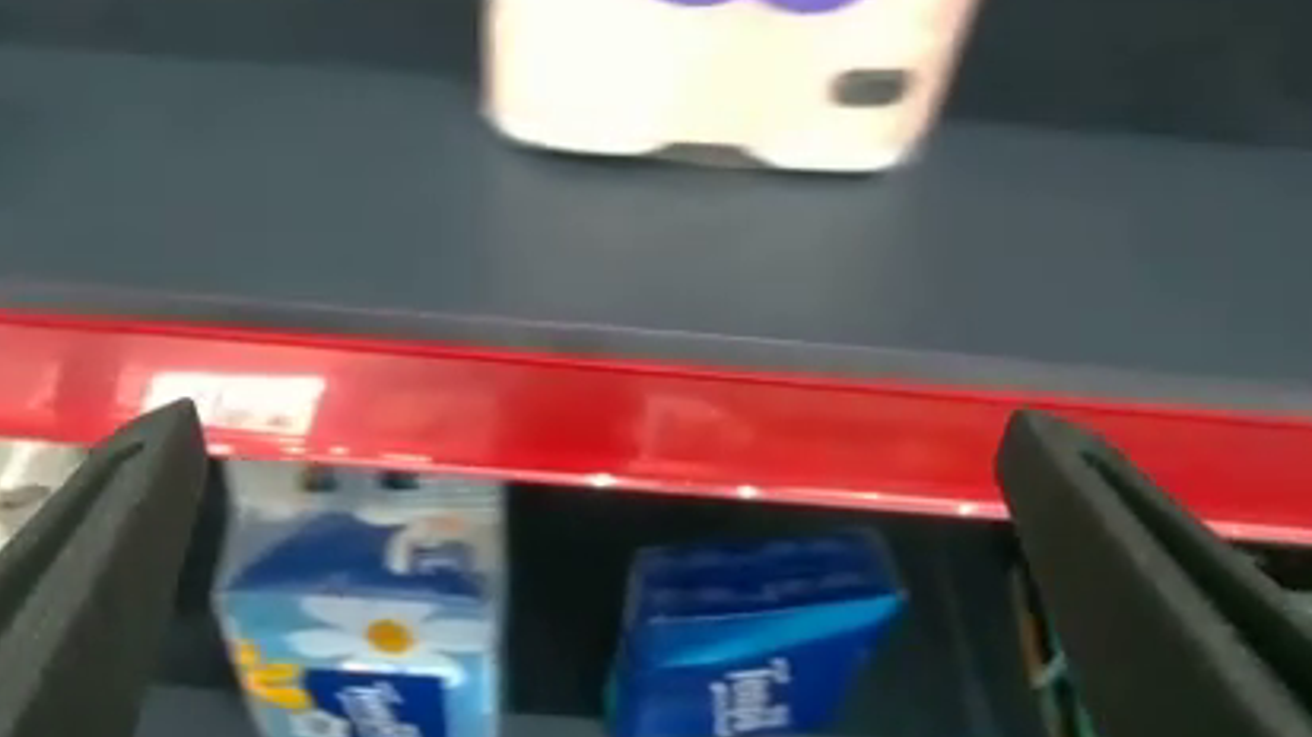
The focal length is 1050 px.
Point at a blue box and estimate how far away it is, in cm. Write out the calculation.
Location: (744, 649)
Opposite edges: (617, 651), (892, 624)
Size in the image = √((892 - 617)² + (651 - 624)²) = 276 px
Real size ≈ 15.6 cm
Depth = focal length · real size / size in the image = 1050 · 15.6 / 276 = 59.3 cm
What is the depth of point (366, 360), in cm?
30.4
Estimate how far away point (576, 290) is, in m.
0.321
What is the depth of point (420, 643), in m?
0.524
